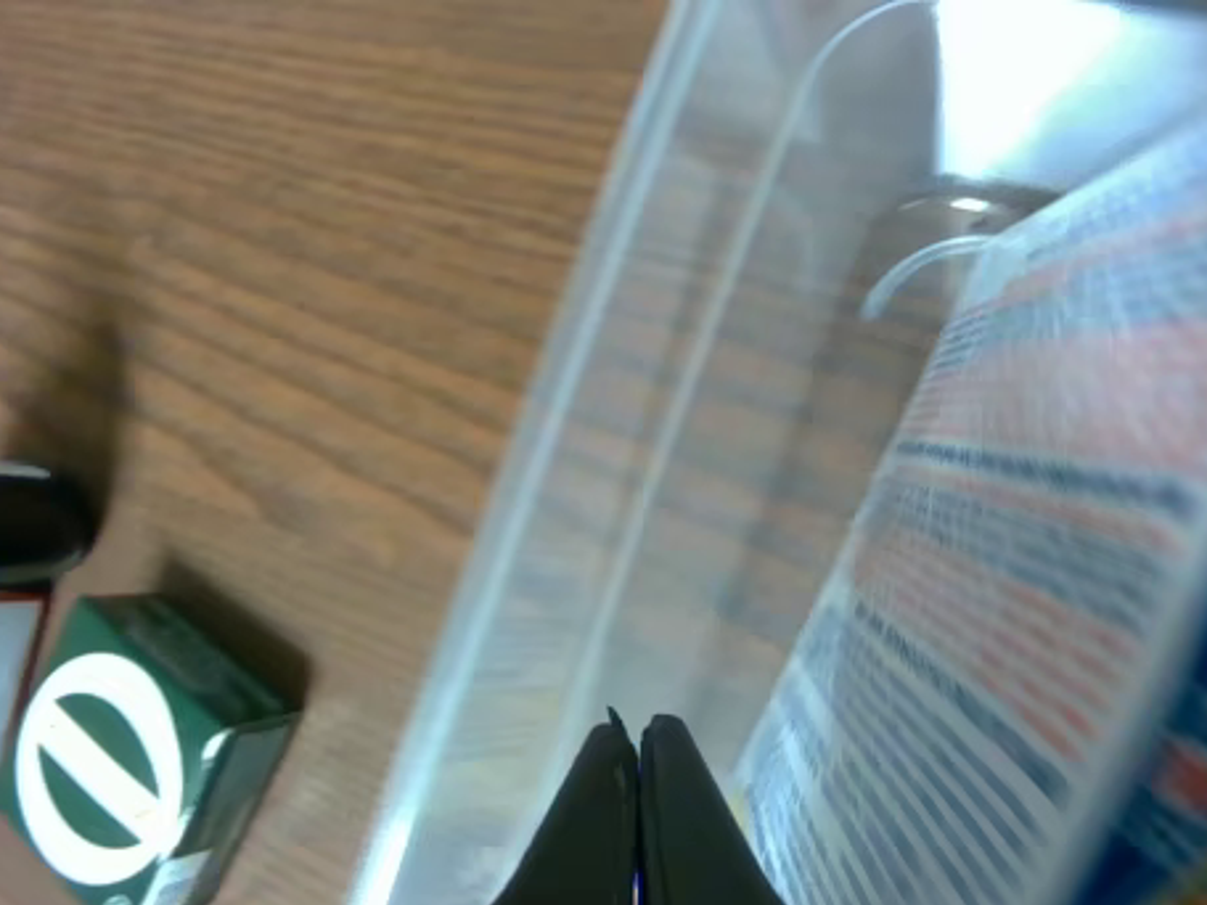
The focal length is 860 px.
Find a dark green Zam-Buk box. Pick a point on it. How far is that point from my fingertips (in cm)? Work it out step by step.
Where the fingertips would meet: pixel (633, 788), depth ≈ 9.5 cm
Dark green Zam-Buk box: pixel (141, 763), depth ≈ 20.9 cm
Ahead = object depth - fingertip depth = 20.9 - 9.5 = 11.4 cm
Right of the fingertips ≈ -12.1 cm
Down from the fingertips ≈ 3.7 cm
Total distance = √(ahead² + right² + down²) = √(11.4² + (-12.1)² + 3.7²) = 17.0 cm
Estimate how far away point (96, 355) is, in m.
0.264
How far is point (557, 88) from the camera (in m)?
0.217
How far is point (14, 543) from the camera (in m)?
0.237
